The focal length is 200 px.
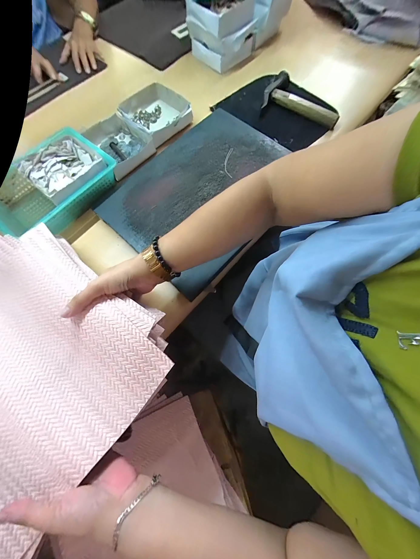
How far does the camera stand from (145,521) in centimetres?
21.3

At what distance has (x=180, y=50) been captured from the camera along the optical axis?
609 mm

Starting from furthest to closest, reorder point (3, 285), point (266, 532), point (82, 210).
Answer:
1. point (82, 210)
2. point (3, 285)
3. point (266, 532)

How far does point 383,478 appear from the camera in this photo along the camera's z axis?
0.12 meters

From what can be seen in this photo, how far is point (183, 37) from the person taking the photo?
57.6 cm

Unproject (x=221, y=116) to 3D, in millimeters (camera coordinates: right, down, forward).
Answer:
(27, -403, 486)

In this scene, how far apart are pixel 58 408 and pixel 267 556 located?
0.985ft

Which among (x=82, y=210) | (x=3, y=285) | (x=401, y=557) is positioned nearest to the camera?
(x=401, y=557)

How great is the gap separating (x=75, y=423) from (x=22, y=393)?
85 millimetres

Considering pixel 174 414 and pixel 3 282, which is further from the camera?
pixel 174 414

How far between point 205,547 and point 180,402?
27.9cm

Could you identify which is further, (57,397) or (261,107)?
(261,107)

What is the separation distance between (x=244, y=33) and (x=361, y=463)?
81.9cm

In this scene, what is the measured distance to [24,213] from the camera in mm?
434

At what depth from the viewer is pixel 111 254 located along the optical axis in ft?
1.38

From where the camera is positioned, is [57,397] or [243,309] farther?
[243,309]

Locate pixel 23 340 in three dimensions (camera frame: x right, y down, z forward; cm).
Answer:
(-28.2, 9.2, 29.9)

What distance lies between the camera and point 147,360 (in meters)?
0.26

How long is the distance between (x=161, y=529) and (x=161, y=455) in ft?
0.82

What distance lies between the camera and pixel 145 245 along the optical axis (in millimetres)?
388

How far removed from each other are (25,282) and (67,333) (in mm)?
109

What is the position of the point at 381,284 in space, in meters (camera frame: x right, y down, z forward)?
(0.126, 0.004, 0.145)

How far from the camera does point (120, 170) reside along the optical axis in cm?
44.9
